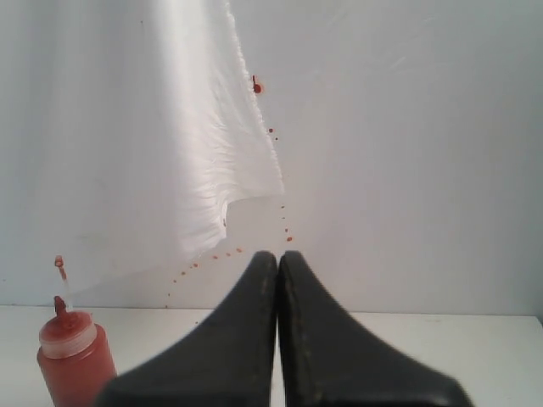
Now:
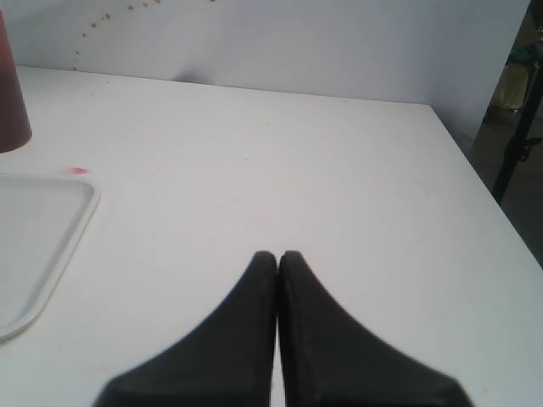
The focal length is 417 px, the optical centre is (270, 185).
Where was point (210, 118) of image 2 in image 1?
hidden
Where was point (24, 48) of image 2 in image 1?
[123, 295]
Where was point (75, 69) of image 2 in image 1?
[167, 307]
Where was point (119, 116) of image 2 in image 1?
hidden
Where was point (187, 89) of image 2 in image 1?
hidden
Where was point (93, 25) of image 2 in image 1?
[183, 273]
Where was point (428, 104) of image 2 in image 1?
[534, 316]
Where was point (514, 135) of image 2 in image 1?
out of view
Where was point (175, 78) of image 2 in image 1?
hidden
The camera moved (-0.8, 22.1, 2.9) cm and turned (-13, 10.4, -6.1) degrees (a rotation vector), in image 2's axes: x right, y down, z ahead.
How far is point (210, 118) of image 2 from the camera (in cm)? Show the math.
Match in image 1: hidden, so can't triangulate
Depth by eye ≈ 61.6 cm
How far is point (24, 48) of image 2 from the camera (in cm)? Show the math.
Match in image 1: (123, 295)
Lens distortion: small
Corrected for the turn = (123, 295) rotated by (13, -10.4, 6.1) degrees = (30, 182)
Shift in y = 182 - 48 = 134 px
Pixels from centre = 182 - 185 = -3 px
Depth = (focal length × move down - pixels from centre × move ahead) / shift = (417 × 22.1 - (-3) × 2.9) / 134 = (9215.7 - (-8.7)) / 134 = 9224.4 / 134 = 68.8 cm
